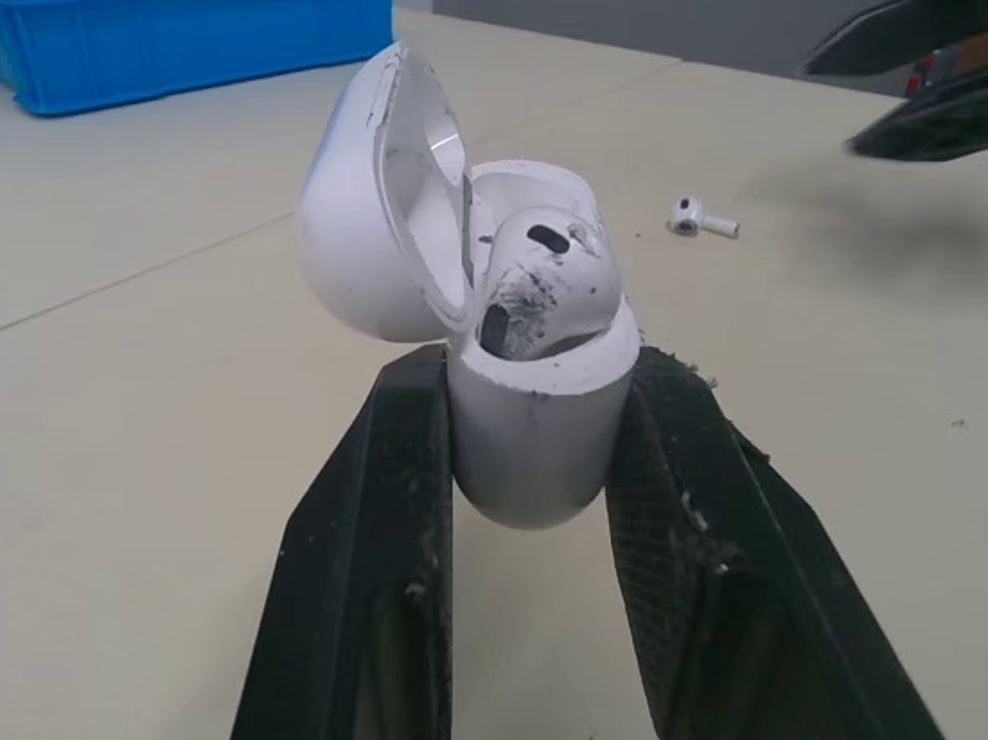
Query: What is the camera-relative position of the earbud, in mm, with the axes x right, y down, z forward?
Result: 8, -2, 69
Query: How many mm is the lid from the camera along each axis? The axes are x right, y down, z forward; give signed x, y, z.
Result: -7, -6, 67
